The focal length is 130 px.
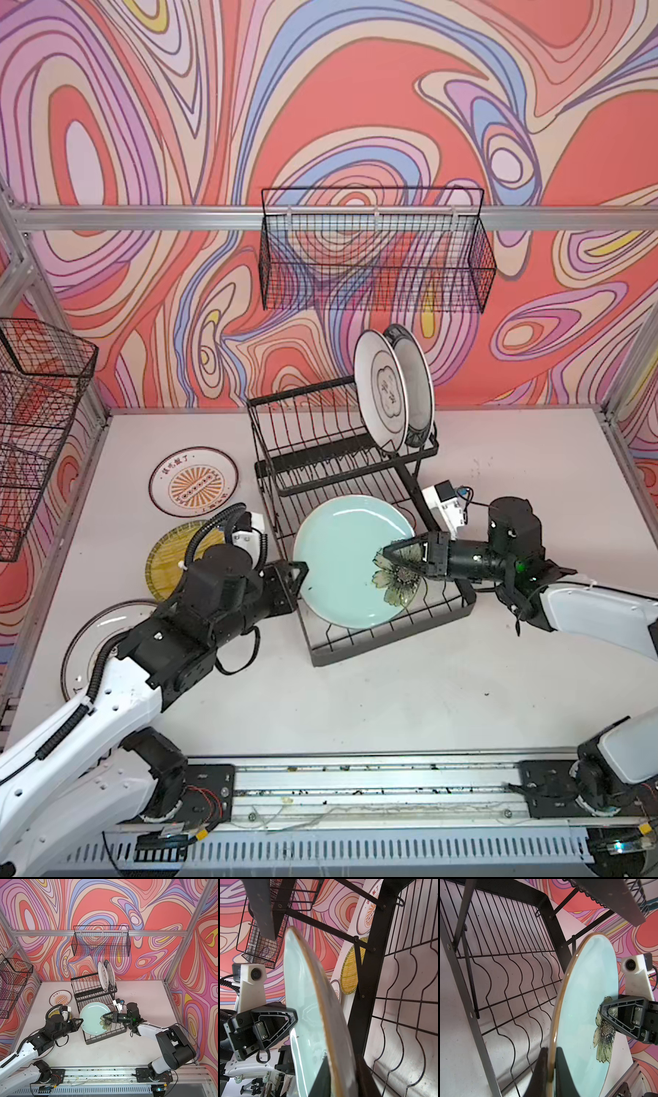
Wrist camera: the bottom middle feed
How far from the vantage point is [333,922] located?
681mm

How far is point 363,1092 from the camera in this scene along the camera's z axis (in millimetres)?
63

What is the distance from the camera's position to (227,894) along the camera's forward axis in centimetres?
56.9

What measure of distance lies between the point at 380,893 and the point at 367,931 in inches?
5.80

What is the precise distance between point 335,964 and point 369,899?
484 mm

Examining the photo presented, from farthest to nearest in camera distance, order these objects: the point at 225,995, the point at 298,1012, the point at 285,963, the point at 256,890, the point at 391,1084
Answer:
the point at 225,995 > the point at 391,1084 > the point at 298,1012 > the point at 285,963 > the point at 256,890

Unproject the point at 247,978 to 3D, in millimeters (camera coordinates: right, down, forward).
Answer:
(-129, -15, 226)

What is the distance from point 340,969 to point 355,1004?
35.4 centimetres

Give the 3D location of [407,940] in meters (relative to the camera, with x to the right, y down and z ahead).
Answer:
(0.147, -0.083, 0.233)

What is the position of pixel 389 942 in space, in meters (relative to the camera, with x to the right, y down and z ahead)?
(0.135, -0.096, 0.282)

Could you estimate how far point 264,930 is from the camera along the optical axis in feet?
0.553

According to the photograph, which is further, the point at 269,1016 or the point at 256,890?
the point at 269,1016

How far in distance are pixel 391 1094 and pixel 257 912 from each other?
0.293 meters

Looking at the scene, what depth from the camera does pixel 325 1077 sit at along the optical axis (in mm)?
70

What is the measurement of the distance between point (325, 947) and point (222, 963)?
1.530ft

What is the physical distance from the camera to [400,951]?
0.243 m

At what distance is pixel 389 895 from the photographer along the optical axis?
285mm

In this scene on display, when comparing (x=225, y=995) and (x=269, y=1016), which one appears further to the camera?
(x=225, y=995)

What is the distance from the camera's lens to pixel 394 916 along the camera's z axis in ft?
0.957

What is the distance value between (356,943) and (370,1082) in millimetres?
225

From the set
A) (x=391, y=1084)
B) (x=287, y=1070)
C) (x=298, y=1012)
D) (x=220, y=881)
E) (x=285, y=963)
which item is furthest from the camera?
(x=220, y=881)

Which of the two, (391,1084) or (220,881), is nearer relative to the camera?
(391,1084)

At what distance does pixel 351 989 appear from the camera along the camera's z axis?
1.364 ft
